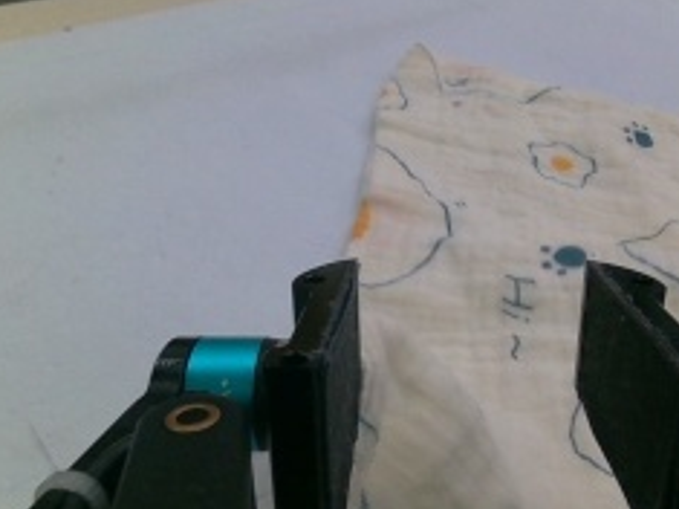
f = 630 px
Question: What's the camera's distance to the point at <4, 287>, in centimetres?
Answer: about 19.8 cm

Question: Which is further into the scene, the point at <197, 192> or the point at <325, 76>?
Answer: the point at <325, 76>

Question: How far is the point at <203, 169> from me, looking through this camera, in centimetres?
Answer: about 24.2 cm

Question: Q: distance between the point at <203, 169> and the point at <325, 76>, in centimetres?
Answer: about 8.3 cm

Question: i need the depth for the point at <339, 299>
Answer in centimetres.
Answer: about 9.1 cm

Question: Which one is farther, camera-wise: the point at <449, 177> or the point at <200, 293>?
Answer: the point at <449, 177>

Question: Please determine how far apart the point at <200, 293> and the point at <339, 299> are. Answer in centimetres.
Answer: about 11.7 cm

